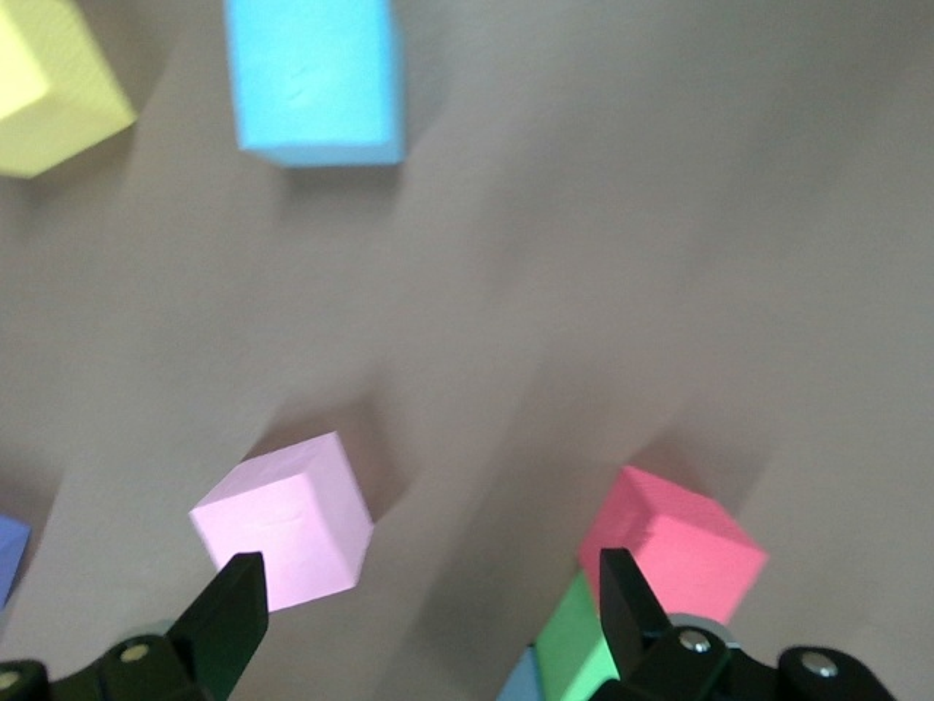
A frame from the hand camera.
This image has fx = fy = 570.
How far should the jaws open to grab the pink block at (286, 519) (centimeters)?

8.3 centimeters

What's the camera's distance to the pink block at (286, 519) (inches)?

10.3 inches

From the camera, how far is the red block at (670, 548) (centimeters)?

26.1 centimeters

